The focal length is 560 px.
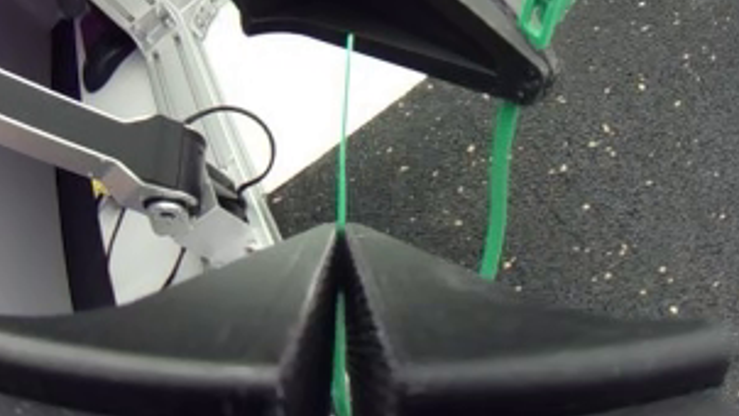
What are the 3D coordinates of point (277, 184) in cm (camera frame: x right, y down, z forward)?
(-9.5, -2.3, 57.6)

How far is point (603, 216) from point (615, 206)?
0.041 ft

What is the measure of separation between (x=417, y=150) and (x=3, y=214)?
159.7 cm

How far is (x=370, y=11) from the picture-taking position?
5.23 inches

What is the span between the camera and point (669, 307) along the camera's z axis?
0.365m

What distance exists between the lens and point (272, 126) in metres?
0.612

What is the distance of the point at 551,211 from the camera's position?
433 mm

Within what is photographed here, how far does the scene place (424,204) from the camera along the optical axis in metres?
0.485

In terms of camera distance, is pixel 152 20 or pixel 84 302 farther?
pixel 84 302

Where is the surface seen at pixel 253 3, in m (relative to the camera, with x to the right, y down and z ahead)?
(-0.031, -0.053, 0.137)

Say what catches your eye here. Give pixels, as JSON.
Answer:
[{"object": "green cable tie", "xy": [500, 189]}]

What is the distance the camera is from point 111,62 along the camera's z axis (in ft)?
2.632

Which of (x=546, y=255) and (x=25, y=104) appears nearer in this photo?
(x=25, y=104)

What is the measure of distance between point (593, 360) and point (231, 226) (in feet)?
1.571

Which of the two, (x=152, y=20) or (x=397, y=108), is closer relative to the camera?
(x=397, y=108)

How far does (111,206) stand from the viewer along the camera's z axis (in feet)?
2.238

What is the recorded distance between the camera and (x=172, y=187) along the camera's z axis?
436 millimetres

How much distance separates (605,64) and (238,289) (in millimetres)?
467
